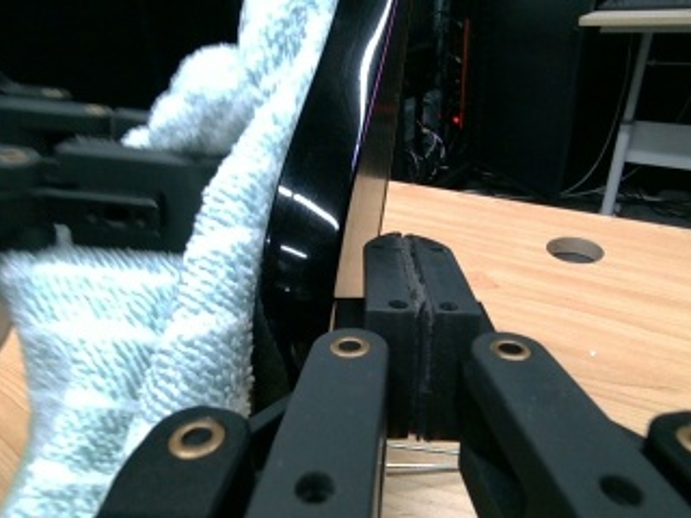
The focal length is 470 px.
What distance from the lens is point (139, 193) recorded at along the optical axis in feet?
0.351

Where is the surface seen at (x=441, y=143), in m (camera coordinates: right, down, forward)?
(0.395, -0.472, 1.905)

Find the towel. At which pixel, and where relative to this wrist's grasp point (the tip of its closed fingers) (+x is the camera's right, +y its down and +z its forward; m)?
[199, 283], offset (-0.041, -0.002, -0.020)

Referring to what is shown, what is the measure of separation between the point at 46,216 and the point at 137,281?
2.3 cm

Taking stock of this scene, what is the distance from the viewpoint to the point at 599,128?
163.2 centimetres

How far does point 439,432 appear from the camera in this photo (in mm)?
82

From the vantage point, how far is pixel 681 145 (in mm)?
1508

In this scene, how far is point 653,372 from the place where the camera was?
29.6 centimetres

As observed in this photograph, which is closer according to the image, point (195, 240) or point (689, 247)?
point (195, 240)

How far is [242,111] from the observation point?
0.111 metres

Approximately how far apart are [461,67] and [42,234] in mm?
1967

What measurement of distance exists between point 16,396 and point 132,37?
1.127m

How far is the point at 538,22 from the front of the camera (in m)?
1.476

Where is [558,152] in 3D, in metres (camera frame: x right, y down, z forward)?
(0.720, -0.362, 1.555)

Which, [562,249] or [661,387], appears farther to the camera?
[562,249]

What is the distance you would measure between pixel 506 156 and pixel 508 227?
1442 mm

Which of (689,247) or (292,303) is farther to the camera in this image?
(689,247)

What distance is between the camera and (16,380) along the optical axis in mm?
347
